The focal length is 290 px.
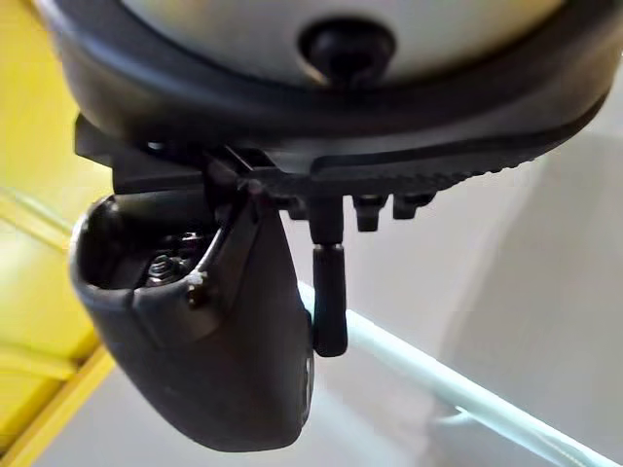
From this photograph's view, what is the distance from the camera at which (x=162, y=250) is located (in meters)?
0.05

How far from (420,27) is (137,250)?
6.0 centimetres

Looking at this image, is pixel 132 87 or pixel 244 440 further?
pixel 244 440

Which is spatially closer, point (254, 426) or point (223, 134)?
point (223, 134)

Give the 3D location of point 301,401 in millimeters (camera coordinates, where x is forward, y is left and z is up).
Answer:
(86, 5, -48)

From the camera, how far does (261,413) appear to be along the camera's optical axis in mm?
67

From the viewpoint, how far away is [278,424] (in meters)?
0.07

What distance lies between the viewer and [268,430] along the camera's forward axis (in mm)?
74

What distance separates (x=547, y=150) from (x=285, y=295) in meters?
0.07

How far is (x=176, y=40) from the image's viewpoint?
46 millimetres

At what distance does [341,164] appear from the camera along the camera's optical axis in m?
0.06

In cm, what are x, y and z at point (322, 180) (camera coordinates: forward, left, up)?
(6.8, -0.1, 1.3)

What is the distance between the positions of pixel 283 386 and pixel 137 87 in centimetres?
6.9

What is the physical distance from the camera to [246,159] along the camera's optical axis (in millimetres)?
62

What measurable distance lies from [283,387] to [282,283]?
2.7 centimetres

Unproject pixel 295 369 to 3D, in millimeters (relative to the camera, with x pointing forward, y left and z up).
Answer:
(80, 6, -36)

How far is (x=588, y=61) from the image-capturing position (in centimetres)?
4.5

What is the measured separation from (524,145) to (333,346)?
100 millimetres

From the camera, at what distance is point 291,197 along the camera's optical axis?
3.00 inches

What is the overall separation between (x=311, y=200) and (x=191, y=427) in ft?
0.21

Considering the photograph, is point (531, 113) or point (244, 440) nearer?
point (531, 113)
